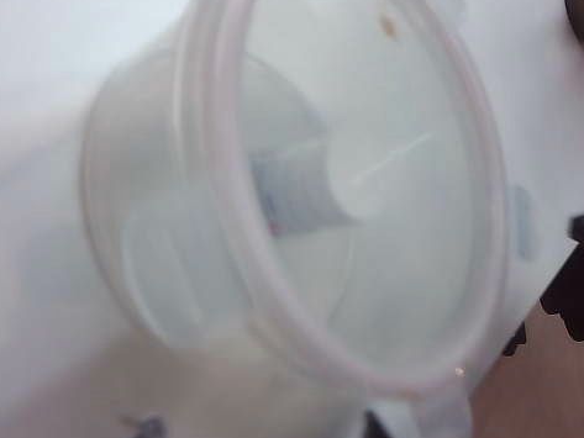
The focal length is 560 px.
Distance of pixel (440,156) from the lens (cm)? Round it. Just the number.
24
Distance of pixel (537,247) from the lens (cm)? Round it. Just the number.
45
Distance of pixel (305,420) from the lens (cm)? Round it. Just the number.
25
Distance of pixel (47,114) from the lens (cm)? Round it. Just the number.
19
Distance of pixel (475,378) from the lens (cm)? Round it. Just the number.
35
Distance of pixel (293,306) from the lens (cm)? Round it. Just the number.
15
